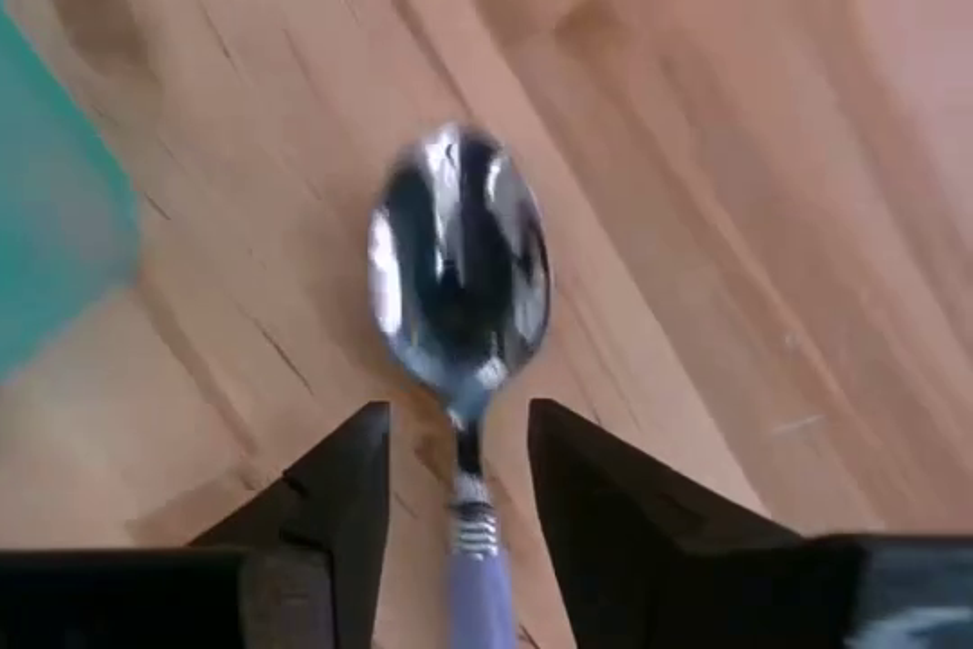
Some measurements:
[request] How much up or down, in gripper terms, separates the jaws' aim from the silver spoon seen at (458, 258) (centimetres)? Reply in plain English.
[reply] Offset is 2.8 cm up.
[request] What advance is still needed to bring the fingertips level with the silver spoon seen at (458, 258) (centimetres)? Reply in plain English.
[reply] About 1.6 cm, forward only.
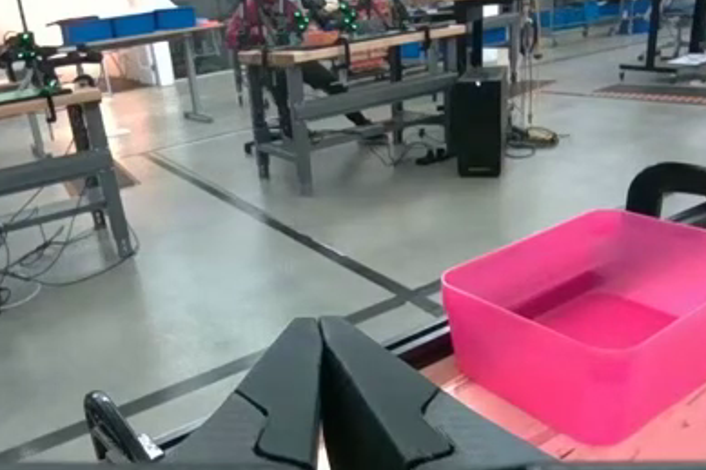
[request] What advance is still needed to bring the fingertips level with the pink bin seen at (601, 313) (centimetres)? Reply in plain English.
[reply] About 29.7 cm, forward only.
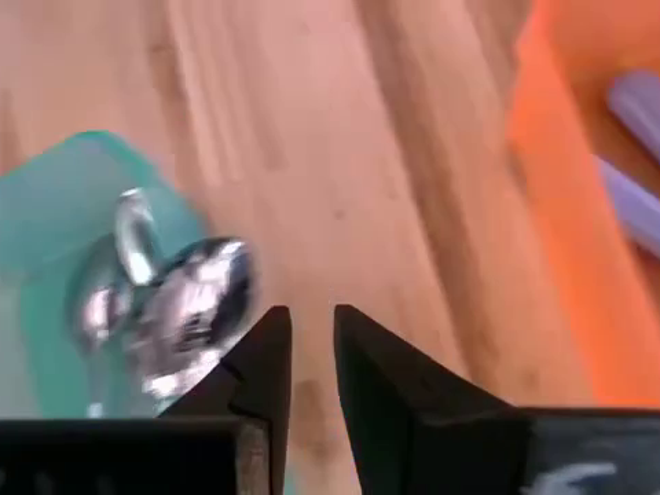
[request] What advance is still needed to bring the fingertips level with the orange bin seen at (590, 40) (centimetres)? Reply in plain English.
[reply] About 7.7 cm, forward only.
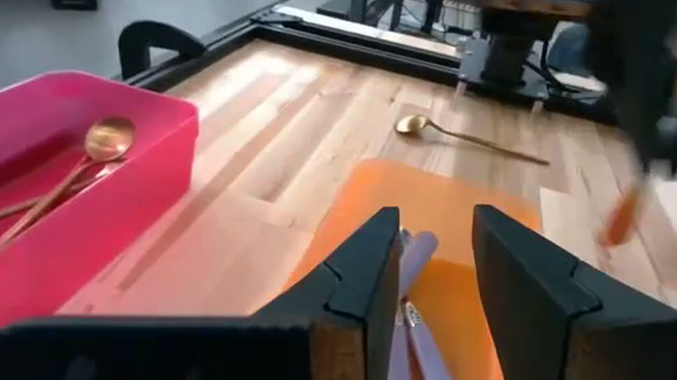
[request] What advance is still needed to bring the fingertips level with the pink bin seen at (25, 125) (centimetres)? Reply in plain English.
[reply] About 21.5 cm, forward only.
